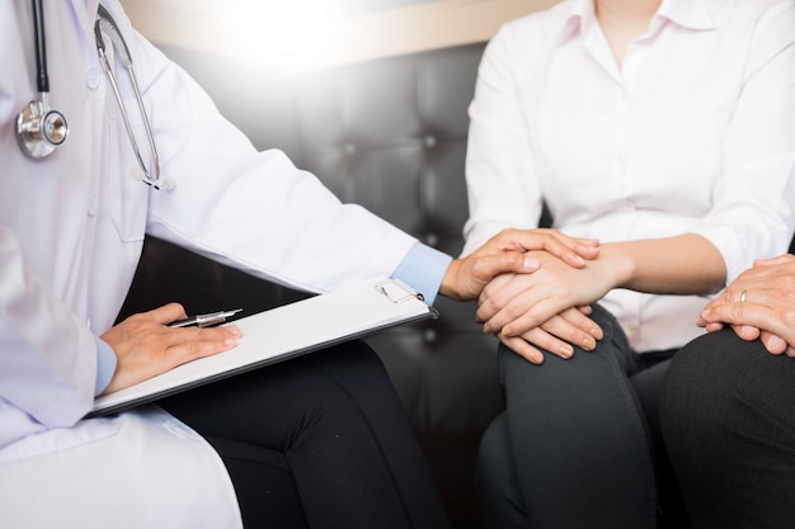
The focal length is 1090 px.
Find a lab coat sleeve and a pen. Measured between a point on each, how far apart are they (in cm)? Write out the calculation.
Lab coat sleeve: at (252, 195), depth ≈ 110.8 cm
Pen: at (205, 319), depth ≈ 102.1 cm
Difference in the image plane ≈ 12.5 cm
Depth difference = 110.8 − 102.1 = 8.7 cm
Total distance = √(difference in the image plane² + depth difference²) = √(12.5² + 8.7²) = 15.2 cm
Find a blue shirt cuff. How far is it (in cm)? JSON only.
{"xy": [423, 270], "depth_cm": 112.2}
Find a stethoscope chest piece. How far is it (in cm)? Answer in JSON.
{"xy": [40, 130], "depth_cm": 86.2}
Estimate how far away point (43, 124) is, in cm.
86.4
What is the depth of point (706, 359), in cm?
94.2
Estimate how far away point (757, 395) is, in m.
0.896
